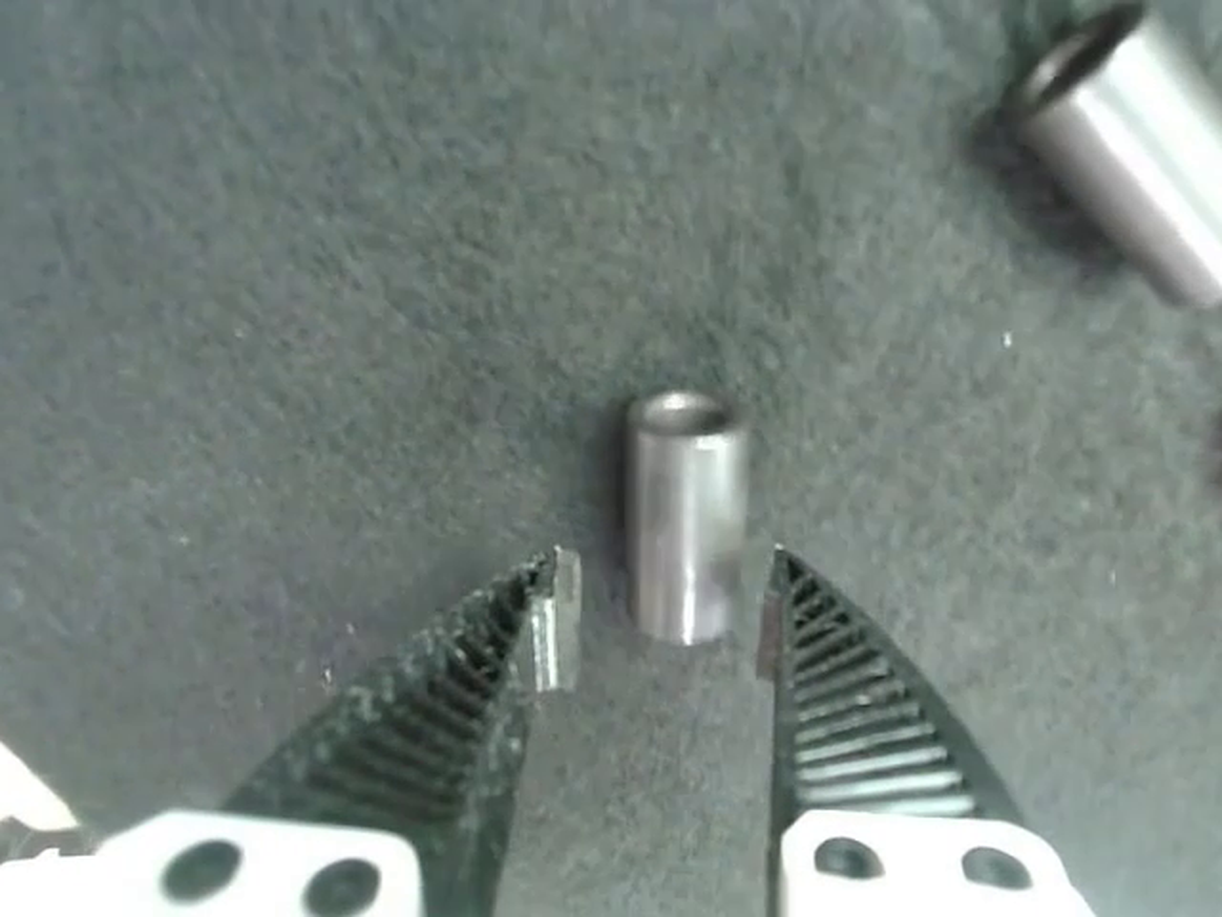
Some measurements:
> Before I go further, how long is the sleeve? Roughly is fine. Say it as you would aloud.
forty-two millimetres
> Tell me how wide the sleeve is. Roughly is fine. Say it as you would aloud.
nineteen millimetres
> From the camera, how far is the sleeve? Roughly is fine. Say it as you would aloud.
one hundred thirty-four millimetres
